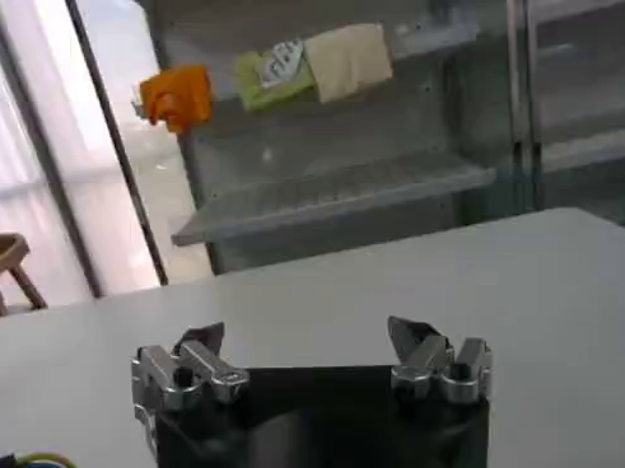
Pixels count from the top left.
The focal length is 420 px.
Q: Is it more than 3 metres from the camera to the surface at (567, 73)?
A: No.
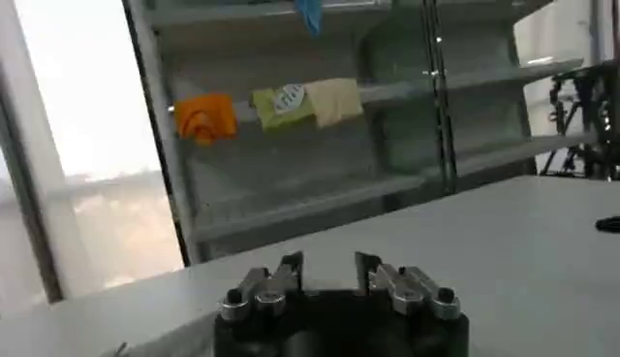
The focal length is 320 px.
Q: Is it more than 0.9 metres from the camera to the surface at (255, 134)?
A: Yes.
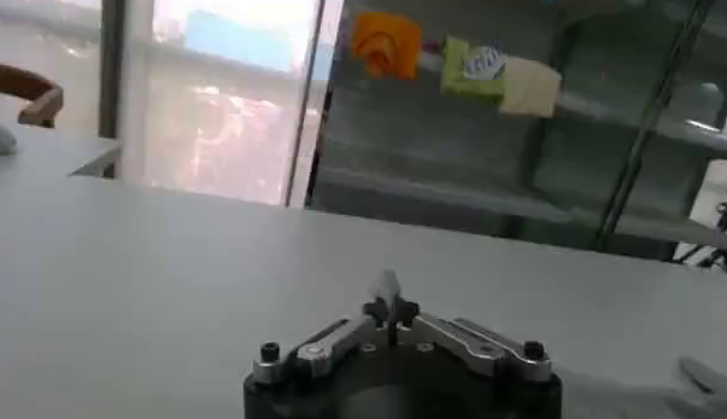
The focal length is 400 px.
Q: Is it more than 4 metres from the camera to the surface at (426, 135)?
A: No.
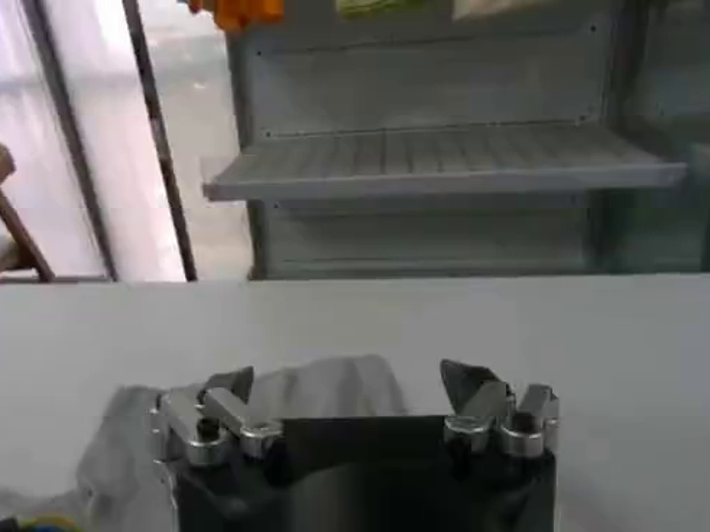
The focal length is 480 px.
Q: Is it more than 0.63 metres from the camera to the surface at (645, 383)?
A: No.
